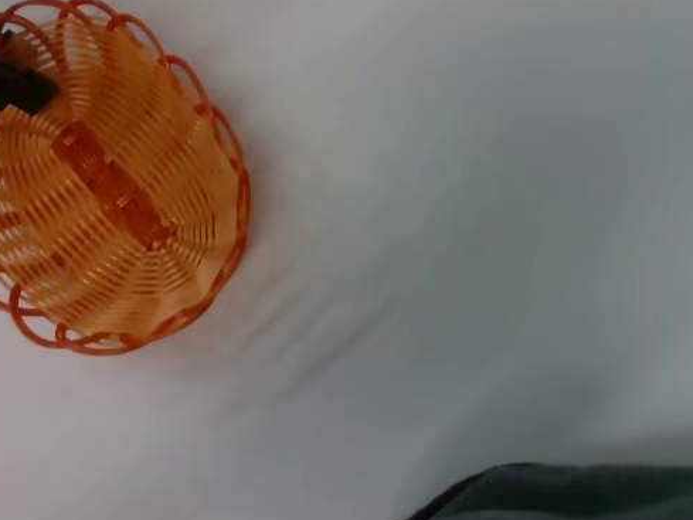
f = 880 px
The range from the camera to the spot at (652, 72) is 13.5 inches.
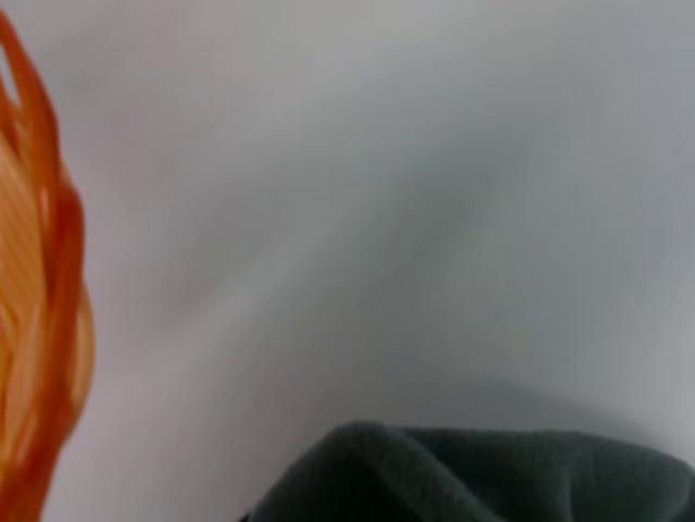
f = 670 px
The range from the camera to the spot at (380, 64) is 10.4 inches.
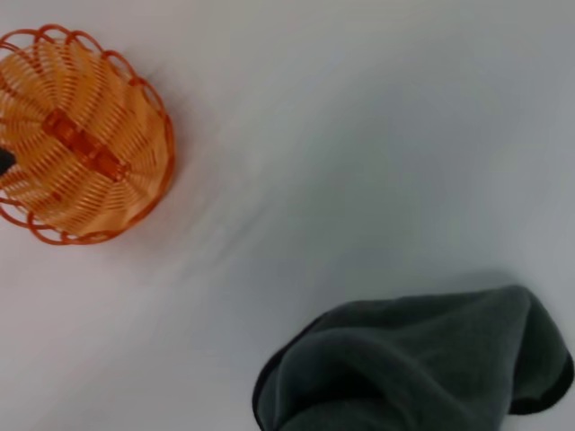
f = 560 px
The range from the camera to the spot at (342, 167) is 13.5 inches.
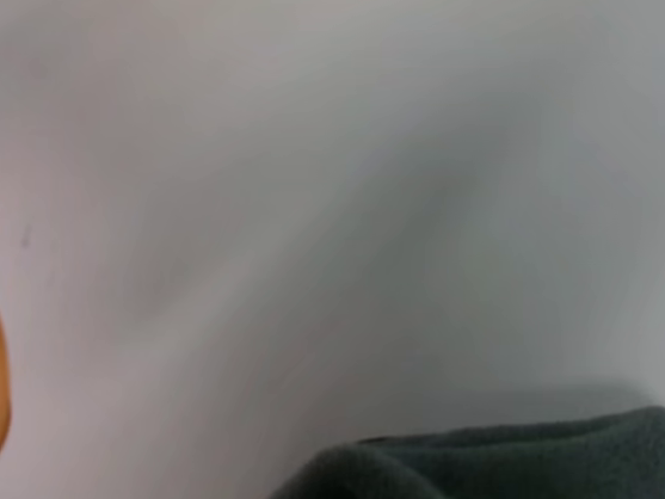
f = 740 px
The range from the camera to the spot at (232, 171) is 10.3 inches.
